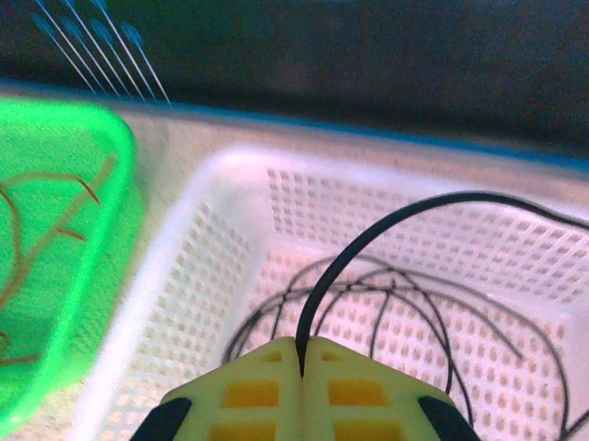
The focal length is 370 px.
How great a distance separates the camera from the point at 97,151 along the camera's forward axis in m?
0.35

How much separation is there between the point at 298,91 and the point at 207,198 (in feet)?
0.59

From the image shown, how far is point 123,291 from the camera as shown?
0.34m

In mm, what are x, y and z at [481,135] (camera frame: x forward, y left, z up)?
(370, -191, 86)

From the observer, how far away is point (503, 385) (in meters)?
0.28

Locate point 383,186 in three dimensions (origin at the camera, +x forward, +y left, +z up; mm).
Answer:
(256, -62, 24)

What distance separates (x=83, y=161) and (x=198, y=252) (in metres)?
0.19

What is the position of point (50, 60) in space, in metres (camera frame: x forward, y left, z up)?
(0.444, 0.297, 0.195)

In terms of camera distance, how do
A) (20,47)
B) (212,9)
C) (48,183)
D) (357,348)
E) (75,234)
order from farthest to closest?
(20,47), (48,183), (75,234), (212,9), (357,348)

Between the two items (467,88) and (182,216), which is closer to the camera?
(182,216)

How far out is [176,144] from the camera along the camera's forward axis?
415mm

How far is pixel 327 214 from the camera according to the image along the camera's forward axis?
0.987 feet

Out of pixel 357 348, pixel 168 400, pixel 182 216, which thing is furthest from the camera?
pixel 357 348

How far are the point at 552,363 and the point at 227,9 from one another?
39.2 centimetres

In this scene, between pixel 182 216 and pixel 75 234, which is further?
pixel 75 234

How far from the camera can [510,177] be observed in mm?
341

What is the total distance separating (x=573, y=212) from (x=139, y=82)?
44.6 centimetres

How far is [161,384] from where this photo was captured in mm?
253

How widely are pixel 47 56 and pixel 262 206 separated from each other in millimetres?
352

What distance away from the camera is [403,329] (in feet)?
0.98

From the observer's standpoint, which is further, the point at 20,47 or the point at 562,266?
the point at 20,47

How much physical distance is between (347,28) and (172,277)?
0.24 meters

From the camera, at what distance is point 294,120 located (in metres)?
0.42
